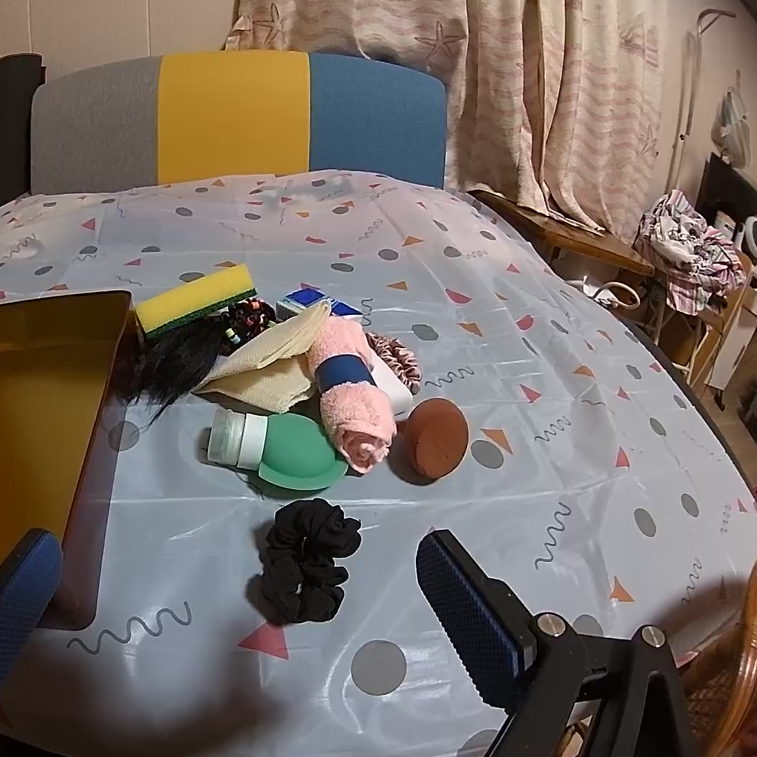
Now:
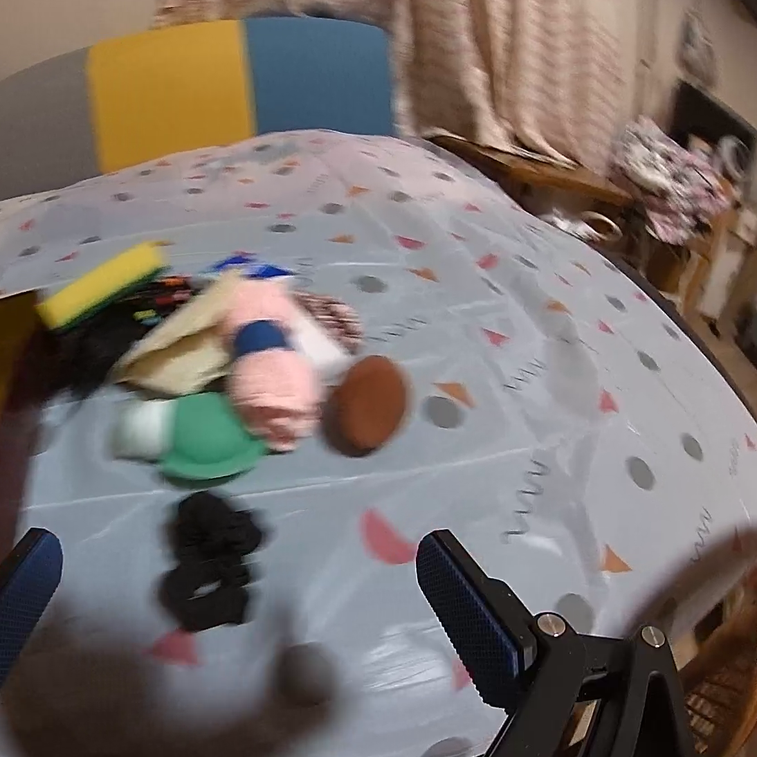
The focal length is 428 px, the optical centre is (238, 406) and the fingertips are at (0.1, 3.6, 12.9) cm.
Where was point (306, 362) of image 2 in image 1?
[385, 397]
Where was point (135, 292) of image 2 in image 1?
[222, 309]
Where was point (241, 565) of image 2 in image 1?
[334, 568]
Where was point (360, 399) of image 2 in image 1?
[428, 435]
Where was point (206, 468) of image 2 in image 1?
[297, 481]
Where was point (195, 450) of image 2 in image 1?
[286, 464]
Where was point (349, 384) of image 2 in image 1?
[415, 420]
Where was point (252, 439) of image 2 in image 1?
[338, 459]
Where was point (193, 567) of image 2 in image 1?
[287, 568]
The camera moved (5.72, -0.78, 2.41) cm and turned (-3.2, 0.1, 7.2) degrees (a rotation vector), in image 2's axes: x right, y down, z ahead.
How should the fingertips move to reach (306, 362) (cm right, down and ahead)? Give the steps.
In image 1: (385, 397)
Lens distortion: too large to triangulate
Depth by eye ≈ 25.4 cm
Right of the camera = (x − centre x) × depth ÷ focal length = (306 − 238) × 25.4 ÷ 428 = 4.0 cm
Down from the camera = (y − centre y) × depth ÷ focal length = (362 − 406) × 25.4 ÷ 428 = -2.6 cm
From the fingertips = (right, down, depth) − fingertips = (4.0, -2.6, 25.4) − (0.1, 3.6, 12.9) = (3.9, -6.2, 12.5) cm
Between the fingers? no
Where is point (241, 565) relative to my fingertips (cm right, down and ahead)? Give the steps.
In image 1: (334, 568)
Lens distortion: too large to triangulate
Depth by eye ≈ 19.1 cm
Right of the camera ≈ 0.2 cm
Down from the camera ≈ 7.5 cm
From the fingertips = (right, down, depth) − fingertips = (0.2, 7.5, 19.1) − (0.1, 3.6, 12.9) = (0.1, 3.9, 6.2) cm
Between the fingers? no
